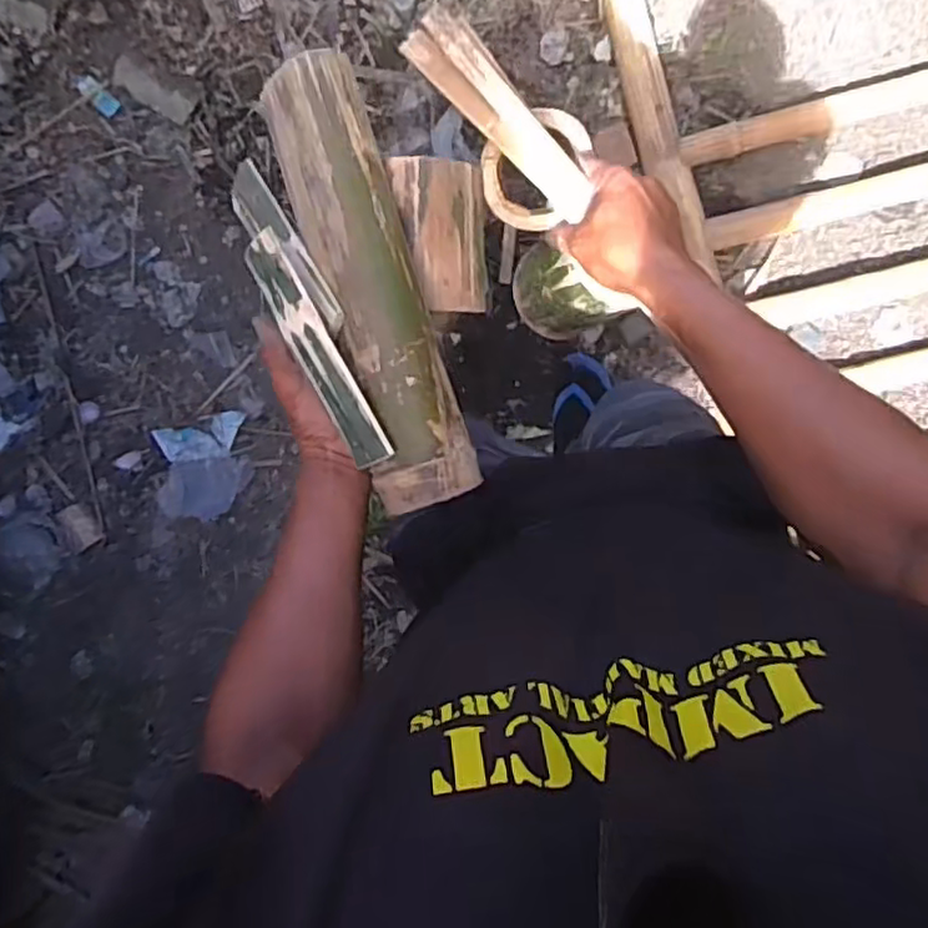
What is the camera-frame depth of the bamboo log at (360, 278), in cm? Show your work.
Edge pixels: (295, 56), (434, 504)
Actual span across the view ≈ 32.7 cm
Span in the image = √((434 - 295)² + (504 - 56)²) = 469 px
Focal length ≈ 750 px
Depth = focal length · actual span / span in the image = 750 · 32.7 / 469 = 52.3 cm
